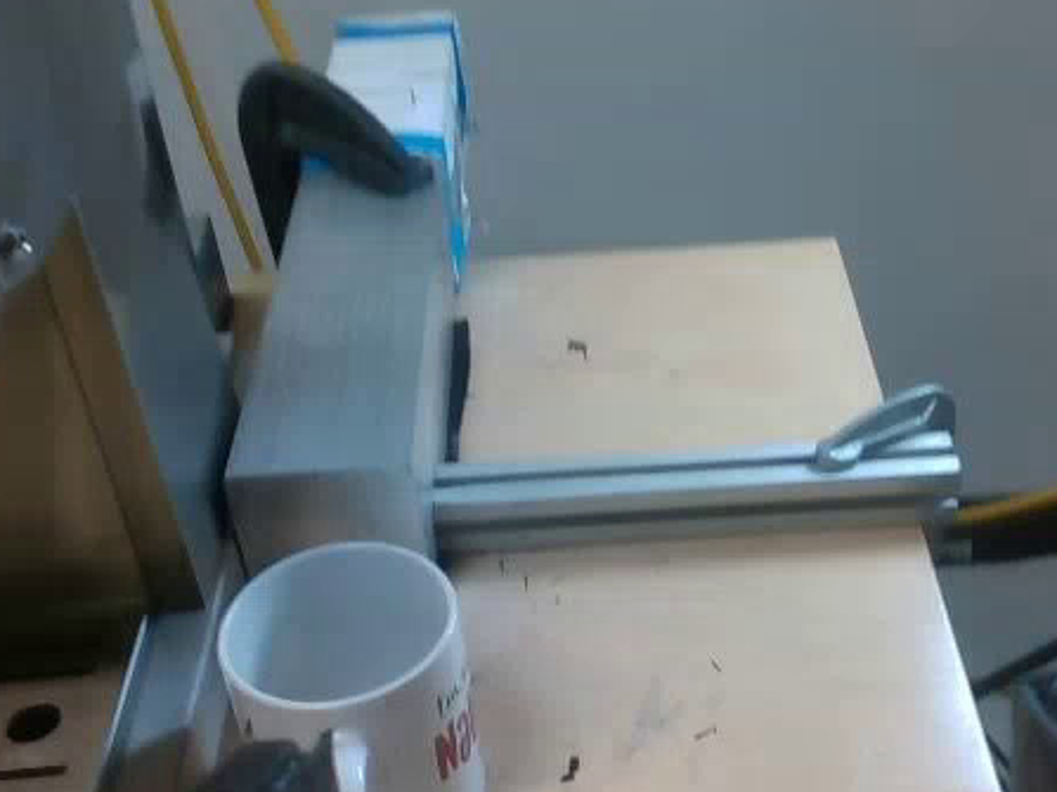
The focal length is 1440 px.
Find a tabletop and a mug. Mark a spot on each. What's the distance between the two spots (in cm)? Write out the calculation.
Tabletop: pixel (755, 700), depth ≈ 59.0 cm
Mug: pixel (341, 677), depth ≈ 55.3 cm
Difference across the image ≈ 16.2 cm
Depth difference = 59.0 − 55.3 = 3.7 cm
Straight-line distance = √(difference across the image² + depth difference²) = √(16.2² + 3.7²) = 16.6 cm
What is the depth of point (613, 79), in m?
1.415
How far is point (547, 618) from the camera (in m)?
0.633
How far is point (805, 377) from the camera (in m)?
0.771
